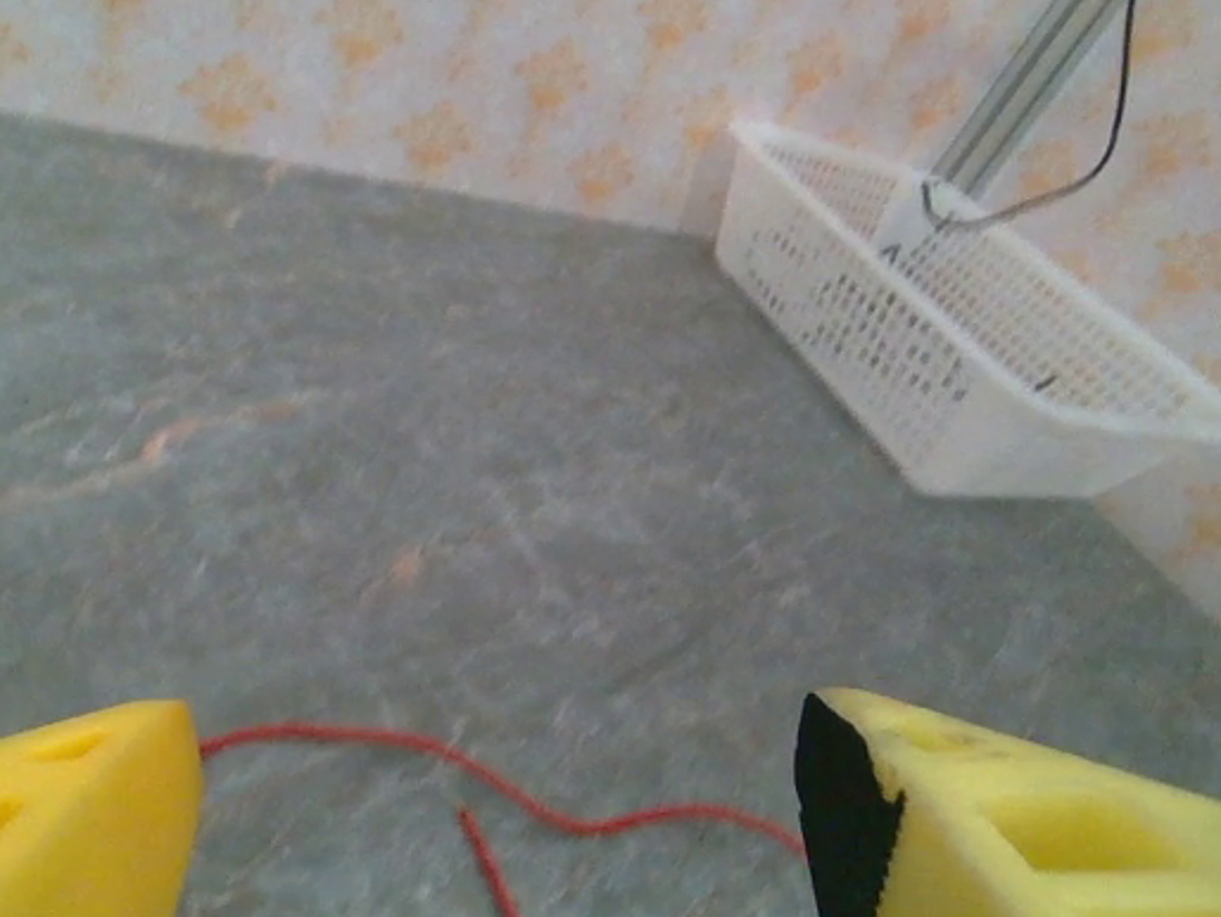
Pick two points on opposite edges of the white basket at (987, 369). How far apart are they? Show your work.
Real size ≈ 33.2 cm
Edges: (732, 186), (1124, 479)
Size in the image = √((1124 - 732)² + (479 - 186)²) = 489 px
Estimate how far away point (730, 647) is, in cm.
41.6
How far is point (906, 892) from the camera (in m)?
0.070
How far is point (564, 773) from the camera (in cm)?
33.4
